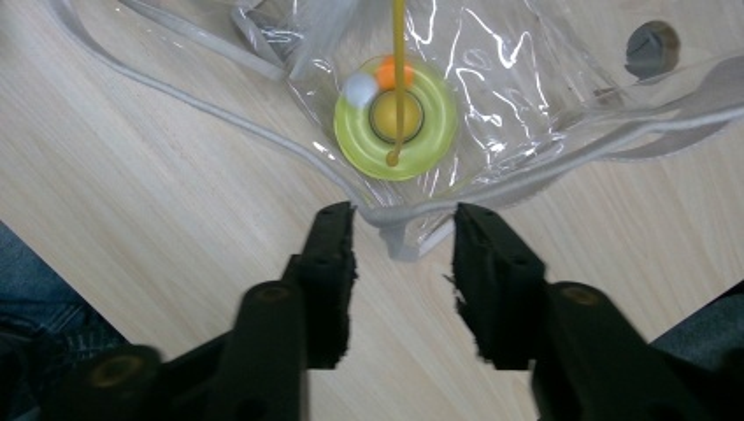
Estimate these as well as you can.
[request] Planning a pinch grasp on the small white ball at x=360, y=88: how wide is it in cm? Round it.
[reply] 2 centimeters.
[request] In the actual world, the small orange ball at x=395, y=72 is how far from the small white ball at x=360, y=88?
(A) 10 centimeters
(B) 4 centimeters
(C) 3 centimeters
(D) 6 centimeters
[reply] (C)
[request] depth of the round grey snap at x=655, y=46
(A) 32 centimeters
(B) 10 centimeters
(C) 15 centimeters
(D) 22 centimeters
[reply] (A)
